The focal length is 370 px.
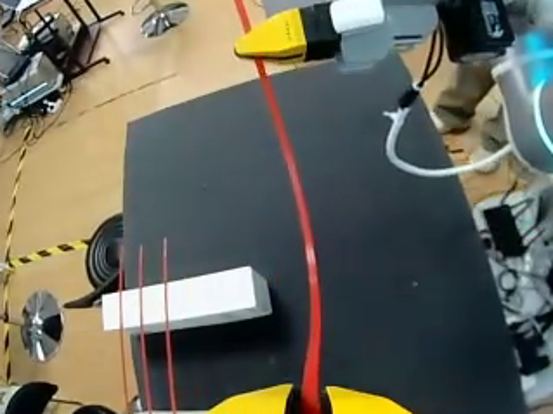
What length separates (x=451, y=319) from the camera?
550 millimetres

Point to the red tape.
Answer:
(304,220)

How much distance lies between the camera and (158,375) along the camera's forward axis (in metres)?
0.61

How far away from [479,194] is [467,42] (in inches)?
54.20

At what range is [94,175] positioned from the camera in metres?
1.87

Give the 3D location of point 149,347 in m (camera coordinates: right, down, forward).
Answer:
(-0.248, 0.263, 0.639)

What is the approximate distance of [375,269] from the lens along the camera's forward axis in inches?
24.09

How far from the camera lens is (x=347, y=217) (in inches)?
25.91

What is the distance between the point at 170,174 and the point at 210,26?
1.77 meters

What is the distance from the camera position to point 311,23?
0.673 ft

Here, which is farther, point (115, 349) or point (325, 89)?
point (115, 349)

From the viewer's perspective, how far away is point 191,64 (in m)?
2.03

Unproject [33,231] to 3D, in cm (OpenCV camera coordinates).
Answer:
(-145.4, 11.7, 184.1)

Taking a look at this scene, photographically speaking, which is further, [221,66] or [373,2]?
[221,66]

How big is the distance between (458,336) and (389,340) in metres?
0.12

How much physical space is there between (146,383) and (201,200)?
37.6cm

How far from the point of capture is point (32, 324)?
60.84 inches
